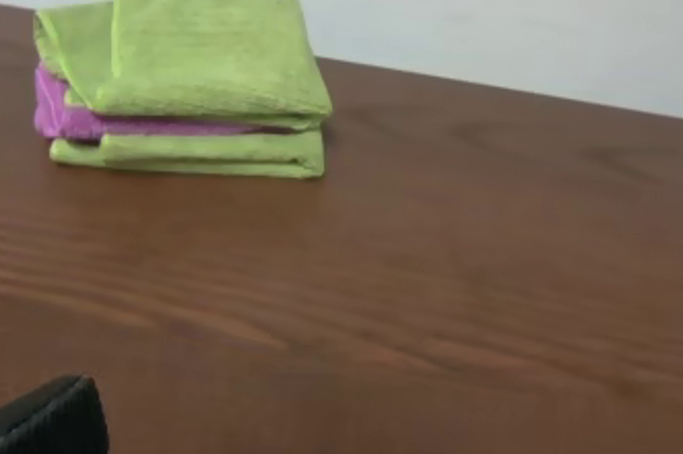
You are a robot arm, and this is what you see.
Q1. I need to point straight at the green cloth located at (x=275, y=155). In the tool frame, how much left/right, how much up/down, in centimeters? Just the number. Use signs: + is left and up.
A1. (8.5, -10.4)

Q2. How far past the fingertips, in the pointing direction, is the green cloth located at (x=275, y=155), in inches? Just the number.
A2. 12.7

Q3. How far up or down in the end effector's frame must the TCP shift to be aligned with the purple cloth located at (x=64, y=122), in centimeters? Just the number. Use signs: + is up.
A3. -6.8

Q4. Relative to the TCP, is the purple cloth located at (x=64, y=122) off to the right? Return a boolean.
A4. False

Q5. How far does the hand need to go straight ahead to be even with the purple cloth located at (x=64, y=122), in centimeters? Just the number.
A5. 28.8

